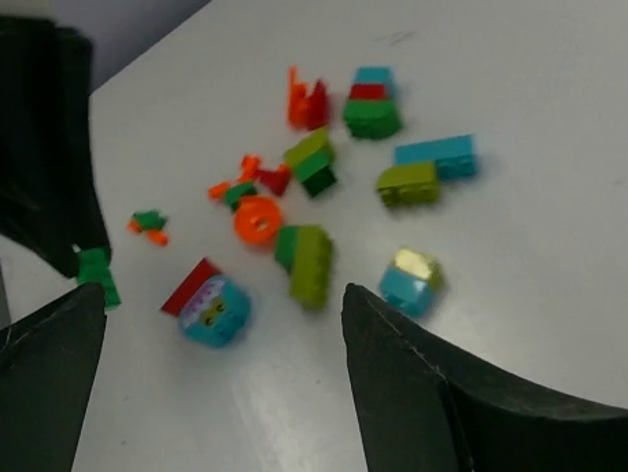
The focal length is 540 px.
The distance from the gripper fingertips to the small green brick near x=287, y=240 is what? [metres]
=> Looks like 0.315 metres.
